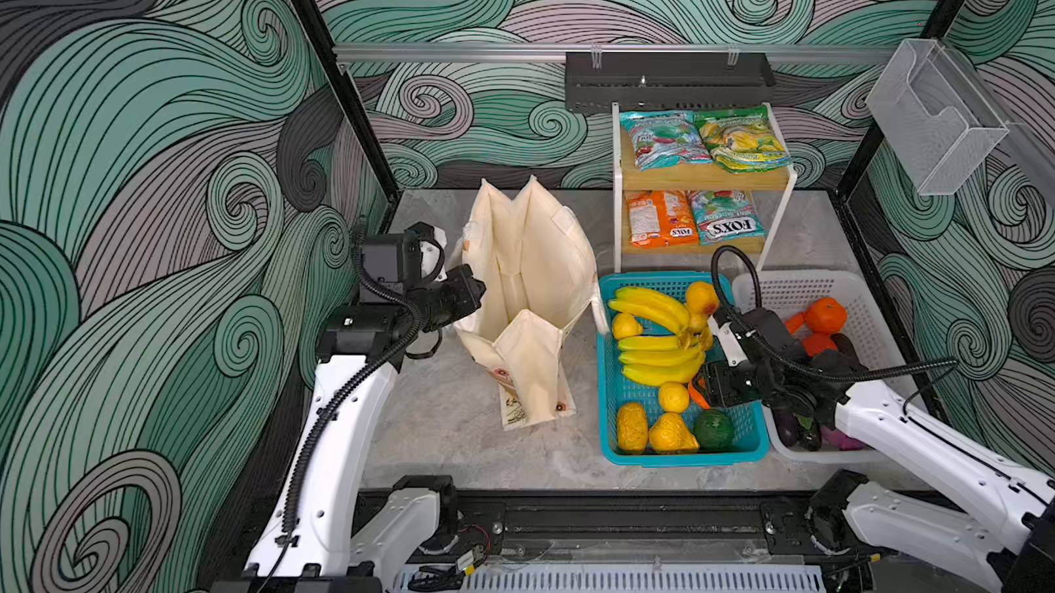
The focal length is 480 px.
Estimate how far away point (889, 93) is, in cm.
100.2
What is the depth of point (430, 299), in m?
0.607
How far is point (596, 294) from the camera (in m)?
0.726
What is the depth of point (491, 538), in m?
0.747
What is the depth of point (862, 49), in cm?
97.7
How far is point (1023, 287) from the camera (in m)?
0.763
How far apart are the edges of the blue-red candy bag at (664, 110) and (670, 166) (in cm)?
12.7
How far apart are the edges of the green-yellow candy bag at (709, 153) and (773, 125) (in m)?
0.137
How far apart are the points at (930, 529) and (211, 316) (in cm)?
98.0
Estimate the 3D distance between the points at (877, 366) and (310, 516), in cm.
88.7
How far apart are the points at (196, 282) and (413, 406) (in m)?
0.401
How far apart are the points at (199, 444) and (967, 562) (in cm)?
96.6
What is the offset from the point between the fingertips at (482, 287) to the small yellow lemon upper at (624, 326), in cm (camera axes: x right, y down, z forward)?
23.6, 10.0, 18.6
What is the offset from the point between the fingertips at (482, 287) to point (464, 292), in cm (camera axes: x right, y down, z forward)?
0.2, -0.5, -10.8
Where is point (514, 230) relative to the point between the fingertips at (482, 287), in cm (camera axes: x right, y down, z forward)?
2.9, -9.0, 12.1
